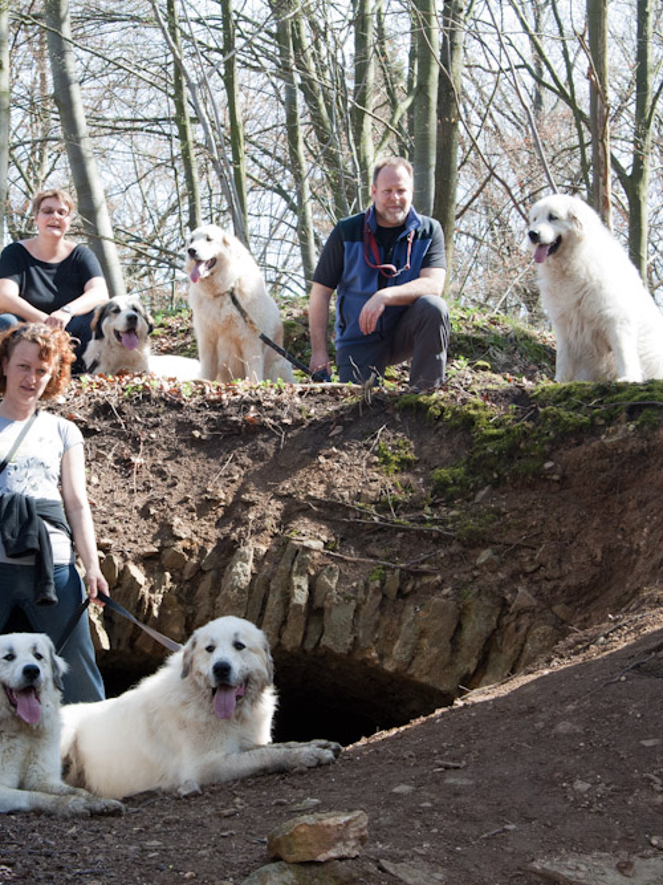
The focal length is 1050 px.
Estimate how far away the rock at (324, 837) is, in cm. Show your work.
Edge pixels: (267, 843), (367, 832)
Physical size ≈ 33.6 cm
Apparent size = √((367 - 267)² + (843 - 832)²) = 101 px
Distance = focal length × physical size / apparent size = 1050 × 33.6 / 101 = 349.3 cm
